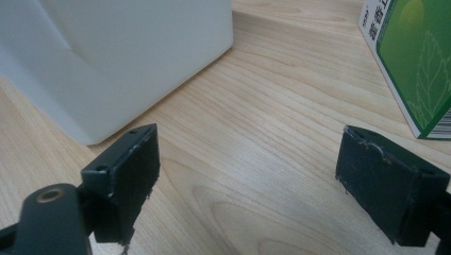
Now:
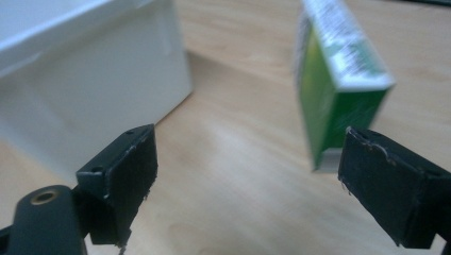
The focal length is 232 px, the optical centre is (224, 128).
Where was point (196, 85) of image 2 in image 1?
[236, 40]
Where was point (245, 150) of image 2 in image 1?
[310, 111]
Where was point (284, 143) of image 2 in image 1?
[365, 104]
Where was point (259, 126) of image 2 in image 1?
[325, 84]
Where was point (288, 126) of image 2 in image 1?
[367, 84]
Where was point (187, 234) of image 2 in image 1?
[237, 217]
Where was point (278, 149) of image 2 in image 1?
[357, 110]
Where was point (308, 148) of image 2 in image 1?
[406, 108]
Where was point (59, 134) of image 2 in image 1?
[62, 62]
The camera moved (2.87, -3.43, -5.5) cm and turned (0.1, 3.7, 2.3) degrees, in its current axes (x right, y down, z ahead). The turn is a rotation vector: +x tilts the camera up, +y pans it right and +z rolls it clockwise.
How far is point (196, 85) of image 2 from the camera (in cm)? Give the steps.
Same point in image 1: (236, 40)
Lens distortion: small
Corrected for the turn = (236, 40) rotated by (-0.1, -3.7, -2.3) degrees = (217, 40)
Disparity in y = 40 - 85 = -45 px
Pixels from centre = 40 - 128 = -88 px
Depth = (focal length * move down - pixels from centre * move ahead) / disparity = (232 * (-3.43) - (-88) * (-5.5)) / (-45) = (-795.76 - 484) / (-45) = -1279.76 / (-45) = 28.4 cm
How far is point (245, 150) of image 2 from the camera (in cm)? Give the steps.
Same point in image 1: (310, 111)
Lens distortion: small
Corrected for the turn = (310, 111) rotated by (-0.1, -3.7, -2.3) degrees = (293, 109)
Disparity in x = 293 - 245 = 48 px
Pixels from centre = 293 - 224 = 69 px
Depth = (focal length * move right - pixels from centre * move ahead) / disparity = (232 * 2.87 - 69 * (-5.5)) / 48 = (665.84 - (-379.5)) / 48 = 1045.34 / 48 = 21.8 cm
